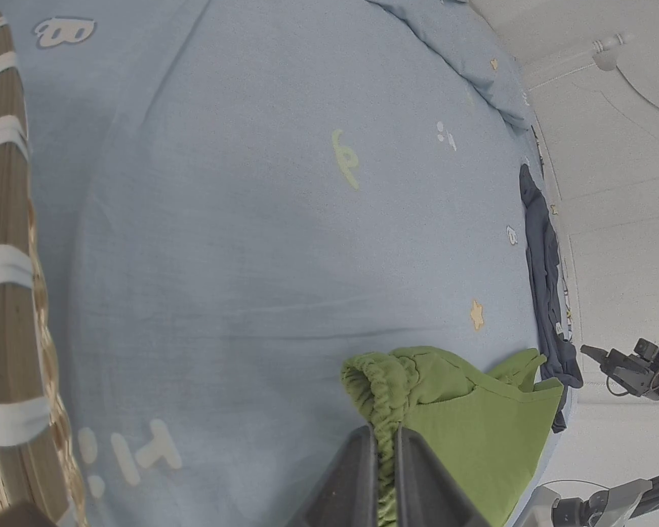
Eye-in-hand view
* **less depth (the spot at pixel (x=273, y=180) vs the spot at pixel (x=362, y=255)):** the spot at pixel (x=273, y=180)
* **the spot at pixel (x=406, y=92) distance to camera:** 11.1 inches
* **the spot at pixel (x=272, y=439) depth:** 5.1 inches
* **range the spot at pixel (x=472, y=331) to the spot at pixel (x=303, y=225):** 8.9 inches
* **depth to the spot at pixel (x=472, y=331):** 10.4 inches
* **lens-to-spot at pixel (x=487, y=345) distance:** 11.0 inches
